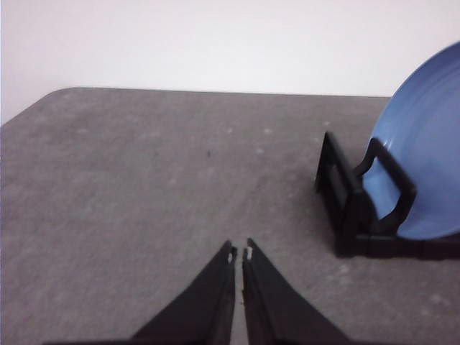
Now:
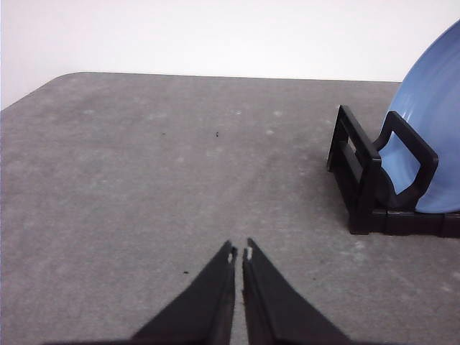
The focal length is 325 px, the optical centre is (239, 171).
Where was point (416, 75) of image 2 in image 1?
[398, 101]
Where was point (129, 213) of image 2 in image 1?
[123, 238]
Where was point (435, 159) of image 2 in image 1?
[414, 190]
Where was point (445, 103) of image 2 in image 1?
[425, 130]
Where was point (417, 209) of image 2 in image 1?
[398, 234]
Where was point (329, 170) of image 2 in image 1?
[316, 192]
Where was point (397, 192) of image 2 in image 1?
[379, 218]
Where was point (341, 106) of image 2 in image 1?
[327, 133]
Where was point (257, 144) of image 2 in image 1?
[248, 164]
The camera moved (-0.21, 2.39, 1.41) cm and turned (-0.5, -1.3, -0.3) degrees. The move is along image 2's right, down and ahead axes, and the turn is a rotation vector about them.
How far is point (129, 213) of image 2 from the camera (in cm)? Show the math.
Same point in image 1: (123, 238)
Lens distortion: small
Corrected for the turn = (123, 238) rotated by (0.5, 1.3, 0.3) degrees = (131, 234)
Disparity in y = 234 − 213 = 21 px
Pixels from centre = 234 − 171 = 63 px
Depth = (focal length × move down − pixels from centre × move ahead) ÷ disparity = (325 × 2.39 − 63 × 1.41) ÷ 21 = (776.75 − 88.83) ÷ 21 = 687.92 ÷ 21 = 32.8 cm
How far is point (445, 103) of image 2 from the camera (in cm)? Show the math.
Same point in image 1: (425, 130)
Lens distortion: small
Corrected for the turn = (425, 130) rotated by (0.5, 1.3, 0.3) degrees = (435, 128)
Disparity in y = 128 − 103 = 25 px
Pixels from centre = 128 − 171 = -43 px
Depth = (focal length × move down − pixels from centre × move ahead) ÷ disparity = (325 × 2.39 − (-43) × 1.41) ÷ 25 = (776.75 − (-60.63)) ÷ 25 = 837.38 ÷ 25 = 33.5 cm
